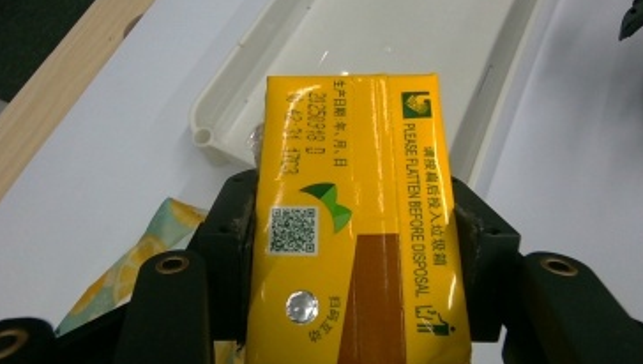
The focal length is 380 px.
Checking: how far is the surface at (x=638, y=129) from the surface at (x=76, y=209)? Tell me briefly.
It's about 443 mm.
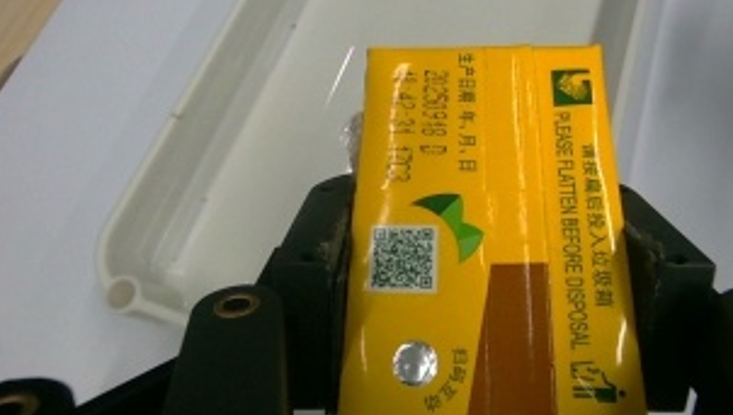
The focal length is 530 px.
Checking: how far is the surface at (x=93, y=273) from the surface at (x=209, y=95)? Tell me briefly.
It's about 107 mm.
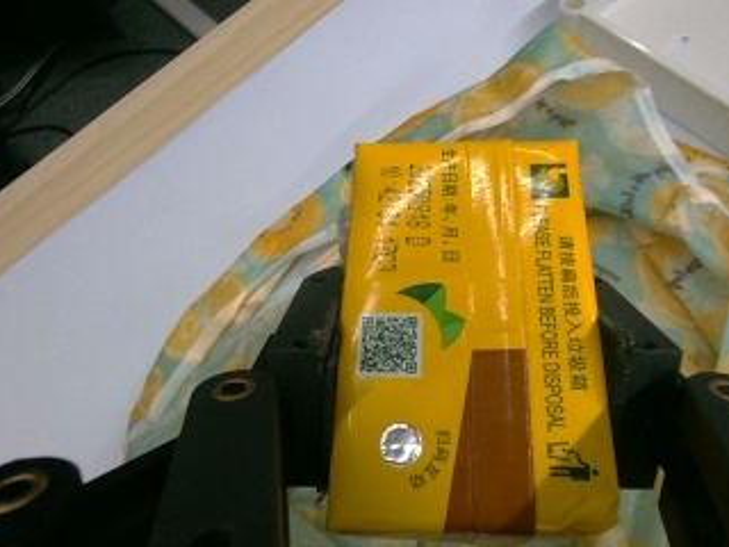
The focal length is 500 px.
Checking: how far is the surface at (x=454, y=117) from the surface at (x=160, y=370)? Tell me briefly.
It's about 181 mm.
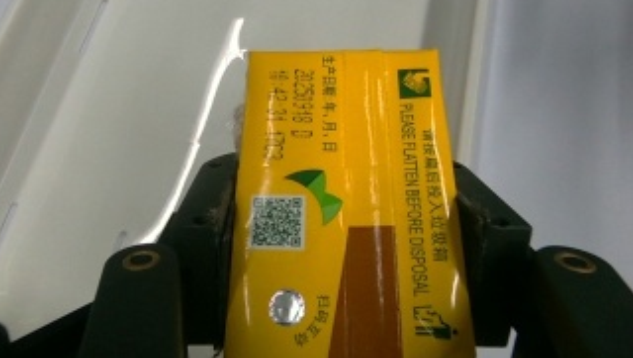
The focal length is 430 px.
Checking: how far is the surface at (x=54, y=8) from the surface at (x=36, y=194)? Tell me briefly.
It's about 91 mm.
